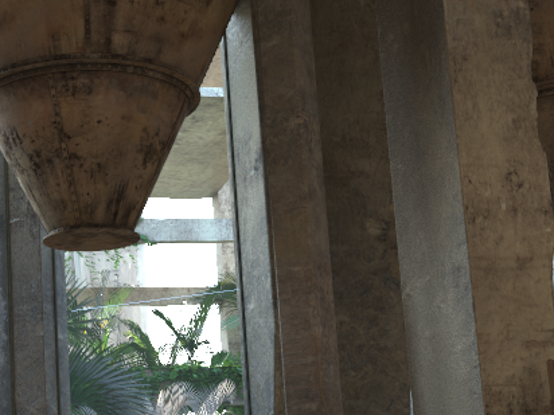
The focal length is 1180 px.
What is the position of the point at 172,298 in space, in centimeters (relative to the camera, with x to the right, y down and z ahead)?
(-473, 415, 5322)

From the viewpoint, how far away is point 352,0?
11869 millimetres

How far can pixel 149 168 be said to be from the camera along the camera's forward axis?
32.4 feet

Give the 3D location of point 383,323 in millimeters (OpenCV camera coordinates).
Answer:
(994, 1085, 11059)

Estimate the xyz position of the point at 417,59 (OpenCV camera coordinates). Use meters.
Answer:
(0.96, -1.01, 8.33)

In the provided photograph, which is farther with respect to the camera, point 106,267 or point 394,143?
point 106,267

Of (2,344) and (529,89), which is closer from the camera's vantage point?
(529,89)

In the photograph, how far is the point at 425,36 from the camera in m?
8.20

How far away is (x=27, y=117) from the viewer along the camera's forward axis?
31.3ft

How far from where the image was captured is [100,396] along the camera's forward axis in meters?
41.9

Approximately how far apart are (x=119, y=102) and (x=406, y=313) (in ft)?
9.58

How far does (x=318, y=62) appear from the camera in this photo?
11.6 m

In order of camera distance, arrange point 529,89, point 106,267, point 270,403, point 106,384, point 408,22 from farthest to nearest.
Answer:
point 106,267, point 106,384, point 270,403, point 408,22, point 529,89

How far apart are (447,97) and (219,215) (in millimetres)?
47733

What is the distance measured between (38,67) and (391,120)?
9.31ft

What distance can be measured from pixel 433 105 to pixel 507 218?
0.95m

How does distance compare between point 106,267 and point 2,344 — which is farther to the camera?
point 106,267

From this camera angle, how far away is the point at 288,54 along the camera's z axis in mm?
9184

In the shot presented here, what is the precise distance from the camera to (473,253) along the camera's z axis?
7541mm

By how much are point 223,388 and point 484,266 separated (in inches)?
1580

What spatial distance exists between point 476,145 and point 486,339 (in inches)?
49.7

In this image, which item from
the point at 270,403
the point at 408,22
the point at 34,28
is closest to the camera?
the point at 408,22

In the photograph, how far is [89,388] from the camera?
4196cm
